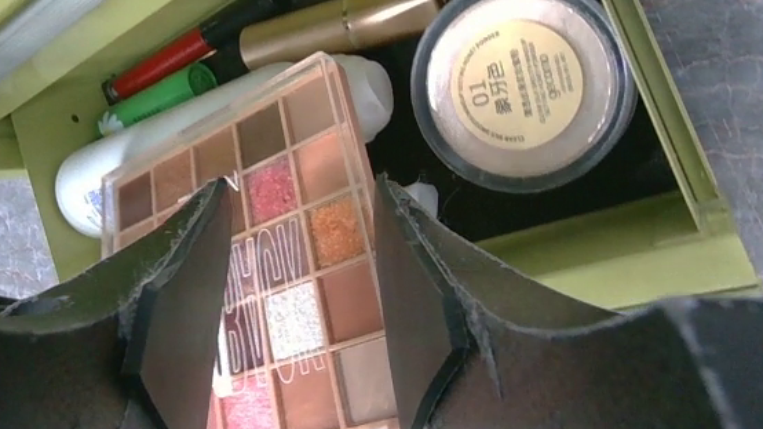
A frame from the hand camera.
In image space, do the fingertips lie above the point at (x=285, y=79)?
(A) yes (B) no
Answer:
(B)
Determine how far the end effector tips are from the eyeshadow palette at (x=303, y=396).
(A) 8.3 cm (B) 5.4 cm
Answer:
(B)
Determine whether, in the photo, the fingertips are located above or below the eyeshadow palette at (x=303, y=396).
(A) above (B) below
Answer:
(A)
